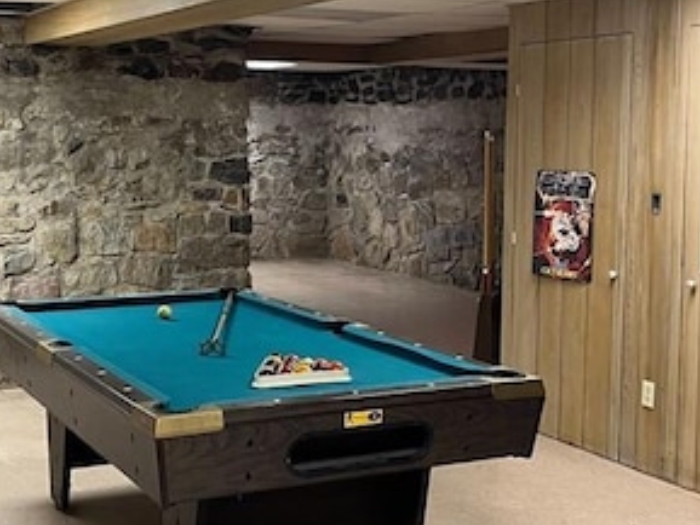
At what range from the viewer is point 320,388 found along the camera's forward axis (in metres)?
3.04

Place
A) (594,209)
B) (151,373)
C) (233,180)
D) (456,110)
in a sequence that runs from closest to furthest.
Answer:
(151,373) → (594,209) → (233,180) → (456,110)

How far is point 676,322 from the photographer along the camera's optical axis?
4.52 m

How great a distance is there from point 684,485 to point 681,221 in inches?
41.5

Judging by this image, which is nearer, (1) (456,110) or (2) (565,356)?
(2) (565,356)

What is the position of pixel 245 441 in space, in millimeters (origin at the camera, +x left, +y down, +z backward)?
(258, 439, -2735)

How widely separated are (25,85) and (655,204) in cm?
335

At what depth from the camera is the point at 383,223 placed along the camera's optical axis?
10.5m

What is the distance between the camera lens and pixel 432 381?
3.17m

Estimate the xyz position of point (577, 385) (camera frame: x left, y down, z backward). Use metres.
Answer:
(-1.02, 0.55, -5.08)

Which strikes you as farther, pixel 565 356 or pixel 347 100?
pixel 347 100

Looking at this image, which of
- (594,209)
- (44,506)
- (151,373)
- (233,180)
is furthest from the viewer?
(233,180)

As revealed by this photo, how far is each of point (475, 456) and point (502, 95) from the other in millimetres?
6328

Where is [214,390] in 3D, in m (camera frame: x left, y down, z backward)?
(0.38, 0.35, -3.07)

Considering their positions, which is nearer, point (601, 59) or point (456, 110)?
point (601, 59)

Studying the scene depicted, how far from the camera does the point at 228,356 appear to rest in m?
3.58

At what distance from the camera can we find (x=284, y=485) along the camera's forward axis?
2.83 meters

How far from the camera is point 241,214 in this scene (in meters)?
6.50

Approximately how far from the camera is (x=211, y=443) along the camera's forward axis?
268 centimetres

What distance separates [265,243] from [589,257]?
662 centimetres

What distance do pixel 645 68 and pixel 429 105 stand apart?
5.15 meters

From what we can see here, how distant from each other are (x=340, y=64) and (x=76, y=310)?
425 centimetres

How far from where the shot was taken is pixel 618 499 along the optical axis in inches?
174
